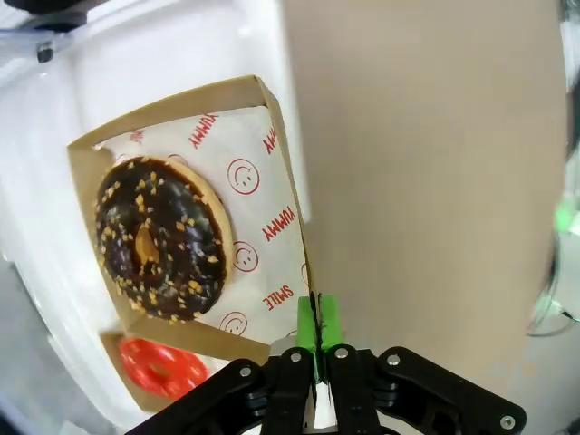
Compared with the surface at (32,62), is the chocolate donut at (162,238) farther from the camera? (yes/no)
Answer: No.
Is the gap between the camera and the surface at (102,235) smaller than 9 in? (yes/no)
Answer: Yes.
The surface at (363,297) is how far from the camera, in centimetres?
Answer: 28.0 cm.
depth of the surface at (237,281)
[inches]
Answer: Depth: 6.9 in.
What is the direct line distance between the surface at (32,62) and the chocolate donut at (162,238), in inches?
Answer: 7.8 in or so.
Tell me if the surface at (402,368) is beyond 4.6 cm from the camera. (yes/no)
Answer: Yes.
